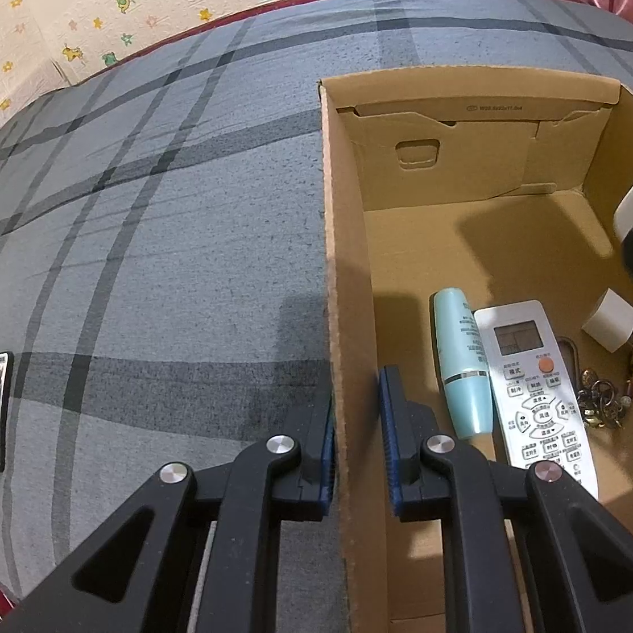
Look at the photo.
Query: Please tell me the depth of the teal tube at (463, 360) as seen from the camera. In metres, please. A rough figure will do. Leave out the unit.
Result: 0.18
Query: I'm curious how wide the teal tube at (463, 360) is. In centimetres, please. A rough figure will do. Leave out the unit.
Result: 3
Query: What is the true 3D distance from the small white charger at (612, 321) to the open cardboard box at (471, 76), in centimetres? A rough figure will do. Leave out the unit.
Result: 17
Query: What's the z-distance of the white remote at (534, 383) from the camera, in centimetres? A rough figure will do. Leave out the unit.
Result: 17
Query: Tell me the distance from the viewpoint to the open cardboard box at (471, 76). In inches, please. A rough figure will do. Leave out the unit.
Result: 7
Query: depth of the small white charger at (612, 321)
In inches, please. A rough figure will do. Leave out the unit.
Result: 7
